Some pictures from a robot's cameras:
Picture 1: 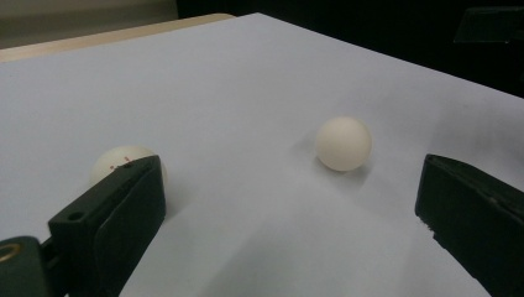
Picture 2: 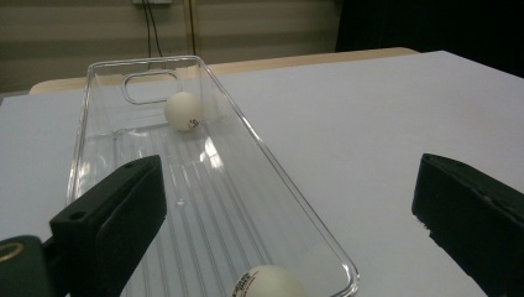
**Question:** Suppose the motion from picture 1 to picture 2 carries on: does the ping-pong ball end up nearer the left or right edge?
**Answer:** Left

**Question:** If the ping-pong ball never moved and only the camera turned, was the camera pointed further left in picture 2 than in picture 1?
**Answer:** No

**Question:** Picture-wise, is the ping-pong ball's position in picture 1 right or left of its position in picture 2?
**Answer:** Right

